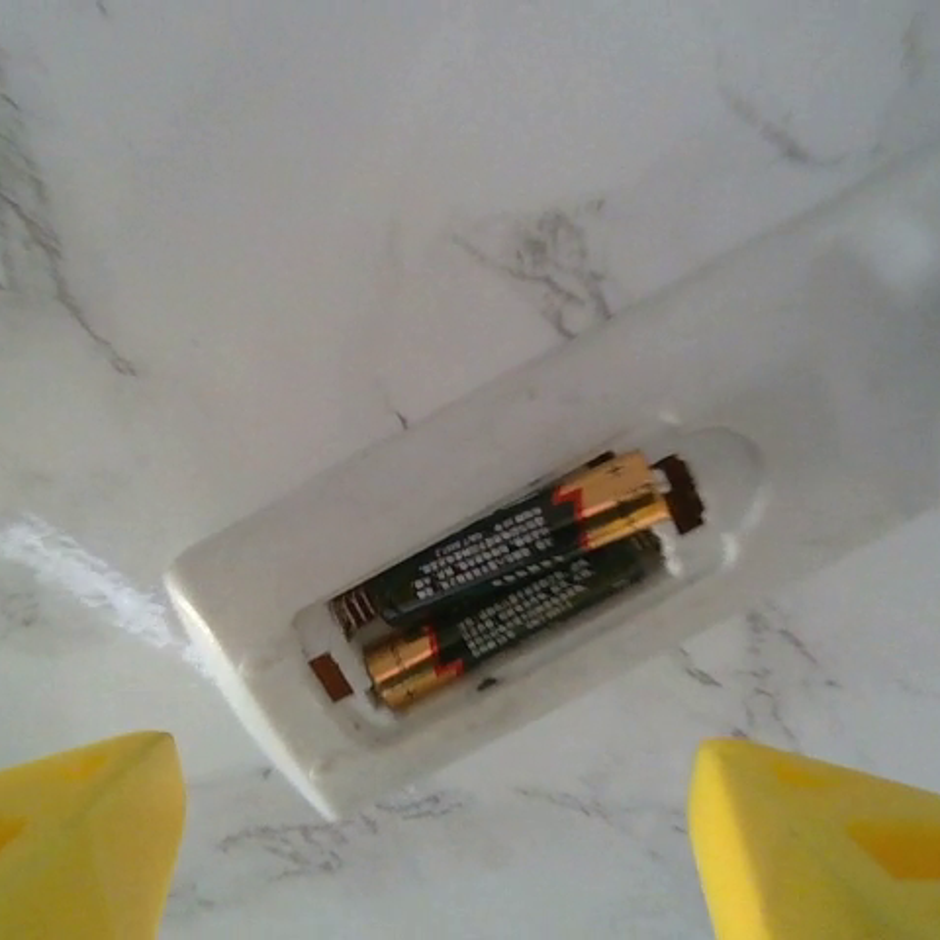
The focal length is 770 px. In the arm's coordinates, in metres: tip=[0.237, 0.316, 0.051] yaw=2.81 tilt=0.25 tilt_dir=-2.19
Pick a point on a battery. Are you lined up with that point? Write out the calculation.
Battery: at (418, 660)
Spot straight below the gripper: (428, 700)
Error right in the image: about -0.001 m
Error up in the image: about 0.006 m
Image right, in the arm's axes = (cos(yaw), sin(yaw)) = (cos(2.81), sin(2.81)) = (-0.946, 0.326)
Image up, in the arm's axes = (-sin(yaw), cos(yaw)) = (-0.326, -0.946)
Move = error right * image right + error up * image up = -0.001 * (-0.946, 0.326) + 0.006 * (-0.326, -0.946) = (-0.001, -0.006) m
Target = tip + move = (0.237, 0.316) + (-0.001, -0.006) = (0.236, 0.310) m
Length of the move = sqrt((-0.001)^2 + (-0.006)^2) = 0.006 m
Lined up (within 0.02 m)? 0.006 < 0.02, so yes
